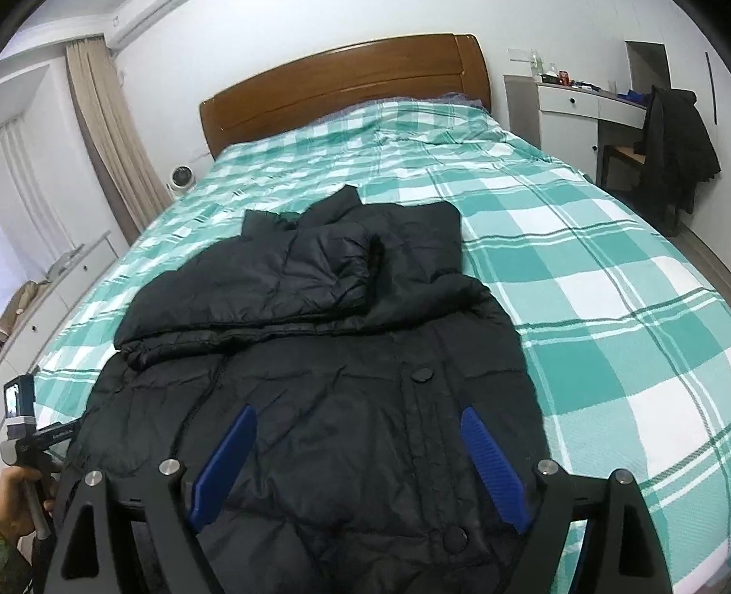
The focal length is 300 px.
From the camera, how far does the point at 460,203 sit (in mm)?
528

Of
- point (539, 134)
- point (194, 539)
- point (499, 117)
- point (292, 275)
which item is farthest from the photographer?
point (499, 117)

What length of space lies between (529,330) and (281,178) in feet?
3.536

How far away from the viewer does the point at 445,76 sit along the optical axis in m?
1.428

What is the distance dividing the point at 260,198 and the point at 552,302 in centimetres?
86.7

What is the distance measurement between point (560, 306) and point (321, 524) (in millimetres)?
312

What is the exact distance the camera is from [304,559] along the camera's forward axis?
0.395ft

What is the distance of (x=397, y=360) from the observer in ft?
0.741

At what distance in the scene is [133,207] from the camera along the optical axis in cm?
179.6

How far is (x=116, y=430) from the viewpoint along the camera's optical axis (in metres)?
0.192

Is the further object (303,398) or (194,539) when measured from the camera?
(303,398)

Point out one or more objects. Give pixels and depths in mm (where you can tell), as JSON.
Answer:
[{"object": "dark coat", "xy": [674, 147]}, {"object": "jacket", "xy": [315, 355], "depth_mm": 241}, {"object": "bed", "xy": [606, 288], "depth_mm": 285}]

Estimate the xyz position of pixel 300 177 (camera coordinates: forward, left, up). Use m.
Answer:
(1.009, 0.231, 0.437)

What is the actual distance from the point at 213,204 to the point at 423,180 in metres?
0.766

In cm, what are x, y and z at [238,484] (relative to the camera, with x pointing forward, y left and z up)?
(15.5, 8.3, -12.2)

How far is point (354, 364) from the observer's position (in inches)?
8.97

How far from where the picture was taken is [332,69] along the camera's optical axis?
4.813 ft

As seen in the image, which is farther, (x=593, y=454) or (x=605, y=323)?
(x=605, y=323)
